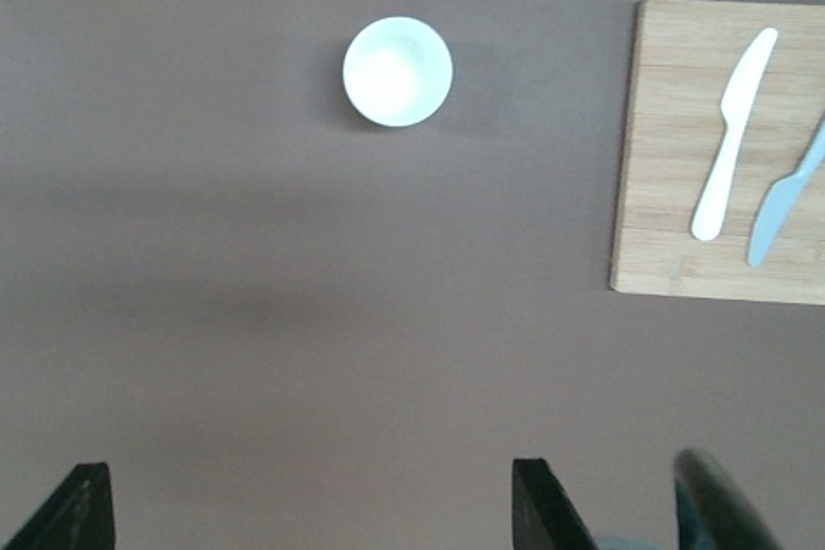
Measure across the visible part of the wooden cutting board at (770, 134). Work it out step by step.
Actual size ≈ 23.8 cm
Edges: (761, 301), (777, 5)
Size in pixels = √((777 − 761)² + (301 − 5)²) = 296 px
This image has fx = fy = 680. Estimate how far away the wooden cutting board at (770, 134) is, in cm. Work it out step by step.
Depth = focal length × actual size ÷ size in pixels = 680 × 23.8 ÷ 296 = 54.7 cm
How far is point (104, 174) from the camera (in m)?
0.58
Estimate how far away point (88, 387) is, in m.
0.61
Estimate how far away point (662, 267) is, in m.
0.56
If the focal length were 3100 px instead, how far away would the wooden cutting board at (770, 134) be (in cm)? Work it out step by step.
Depth = focal length × actual size ÷ size in pixels = 3100 × 23.8 ÷ 296 = 249.3 cm
